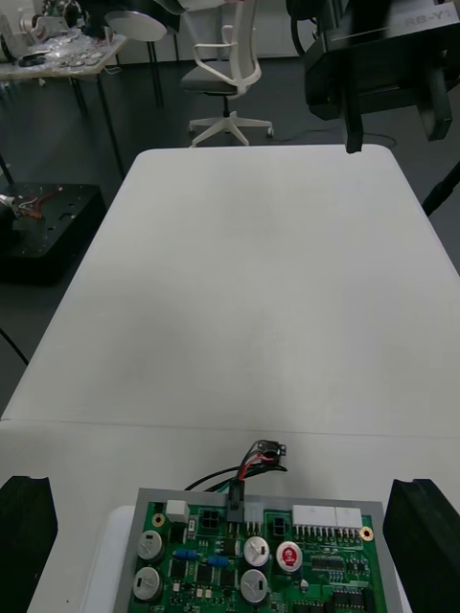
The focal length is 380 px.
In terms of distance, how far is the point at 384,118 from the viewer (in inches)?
122.07

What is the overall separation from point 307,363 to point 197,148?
0.823m

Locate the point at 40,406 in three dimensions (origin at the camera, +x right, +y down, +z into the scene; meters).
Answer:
(-0.266, 0.143, 0.541)

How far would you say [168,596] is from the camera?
25.8 centimetres

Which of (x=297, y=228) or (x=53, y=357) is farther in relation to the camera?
(x=297, y=228)

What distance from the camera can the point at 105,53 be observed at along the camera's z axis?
2189 millimetres

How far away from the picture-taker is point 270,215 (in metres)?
0.853

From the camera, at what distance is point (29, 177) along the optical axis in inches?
100.81

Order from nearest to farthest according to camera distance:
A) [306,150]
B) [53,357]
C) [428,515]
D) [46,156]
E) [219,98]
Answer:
[428,515], [53,357], [306,150], [46,156], [219,98]

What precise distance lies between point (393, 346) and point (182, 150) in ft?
2.805

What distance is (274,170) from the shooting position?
39.41 inches

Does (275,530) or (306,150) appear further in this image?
(306,150)

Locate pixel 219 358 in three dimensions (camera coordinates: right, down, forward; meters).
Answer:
(-0.007, 0.079, 0.582)

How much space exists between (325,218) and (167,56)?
4427 mm

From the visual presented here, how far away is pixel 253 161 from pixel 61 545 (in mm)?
958

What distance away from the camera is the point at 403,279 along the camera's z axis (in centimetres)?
67.9

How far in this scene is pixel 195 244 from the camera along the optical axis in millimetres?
791

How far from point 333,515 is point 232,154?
3.292 feet

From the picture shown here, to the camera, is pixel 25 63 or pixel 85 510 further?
pixel 25 63

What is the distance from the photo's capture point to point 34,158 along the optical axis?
2.781 meters

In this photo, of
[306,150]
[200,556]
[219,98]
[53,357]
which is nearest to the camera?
[200,556]

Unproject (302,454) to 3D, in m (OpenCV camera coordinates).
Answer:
(0.097, 0.183, 0.468)

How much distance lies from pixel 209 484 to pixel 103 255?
20.58 inches
